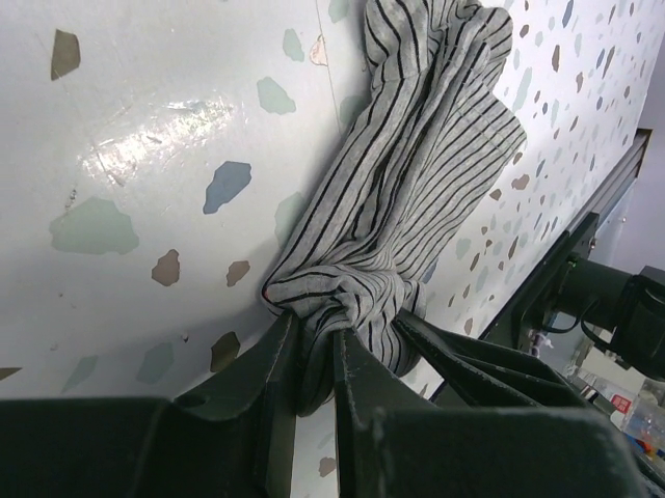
(1) Give me the depth of point [190, 405].
Solution: 66 millimeters
(2) Estimate the true distance between point [311, 101] and point [183, 201].
Solution: 53 millimeters
(3) depth from camera for point [189, 319]
Solution: 127 millimeters
(4) Is point [311, 101] less than 180 millimeters from the camera?
Solution: Yes
(5) With point [287, 446] as zero, what's the depth of point [573, 109]?
Solution: 214 millimeters
(6) Is point [477, 220] less than 200 millimeters from the camera?
Solution: No
